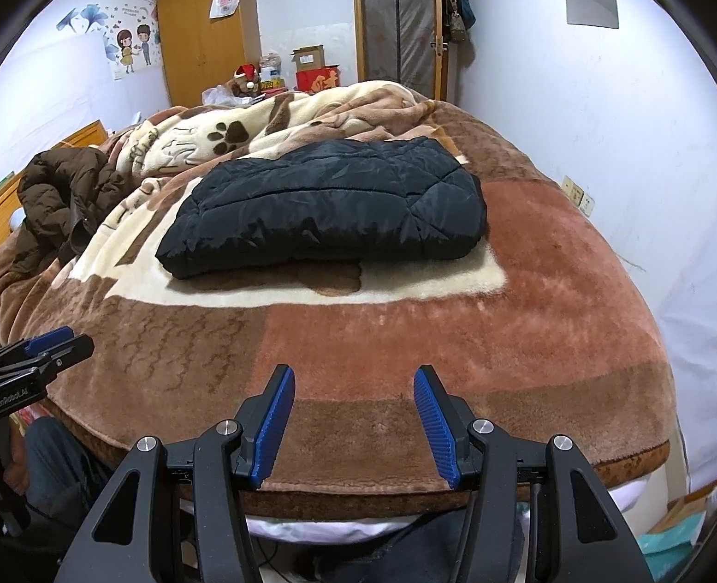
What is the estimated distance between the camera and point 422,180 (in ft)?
1.230

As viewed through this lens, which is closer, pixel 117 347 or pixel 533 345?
pixel 533 345

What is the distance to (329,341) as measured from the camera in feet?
1.038

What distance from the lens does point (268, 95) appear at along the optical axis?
195.9 cm

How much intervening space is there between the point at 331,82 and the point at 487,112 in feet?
4.739

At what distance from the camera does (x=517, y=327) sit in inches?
11.44

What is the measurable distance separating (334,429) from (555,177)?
1.603m

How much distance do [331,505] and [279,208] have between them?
1.108 feet

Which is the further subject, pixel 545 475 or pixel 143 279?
pixel 143 279

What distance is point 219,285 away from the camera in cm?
40.2

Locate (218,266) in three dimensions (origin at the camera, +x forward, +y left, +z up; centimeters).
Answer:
(38.3, 20.7, 3.8)

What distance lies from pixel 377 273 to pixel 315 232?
0.349 ft

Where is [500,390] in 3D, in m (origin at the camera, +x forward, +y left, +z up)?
(0.242, -0.141, -0.096)

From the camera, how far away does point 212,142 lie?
710mm

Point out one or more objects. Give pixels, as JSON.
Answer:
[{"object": "wardrobe", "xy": [202, 41]}]

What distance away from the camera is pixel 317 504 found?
0.189m

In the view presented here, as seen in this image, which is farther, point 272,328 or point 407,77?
point 407,77

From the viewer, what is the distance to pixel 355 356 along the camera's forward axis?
29.6 centimetres
